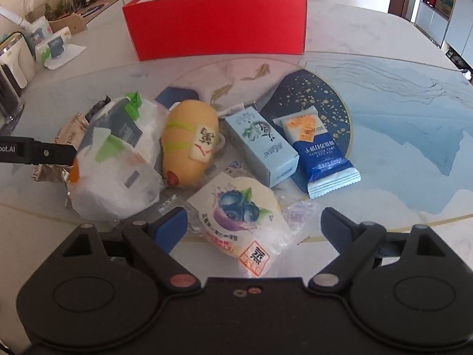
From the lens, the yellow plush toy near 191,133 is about 181 mm away.
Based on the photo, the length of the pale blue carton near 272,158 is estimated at 74 mm.
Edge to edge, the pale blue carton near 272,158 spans 34 mm.
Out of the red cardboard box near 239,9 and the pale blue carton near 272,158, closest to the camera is the pale blue carton.
